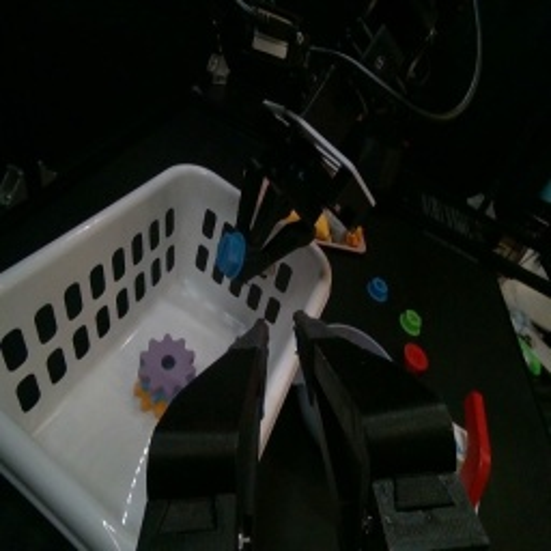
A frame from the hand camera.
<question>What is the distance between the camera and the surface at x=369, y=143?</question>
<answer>approximately 9.5 in</answer>
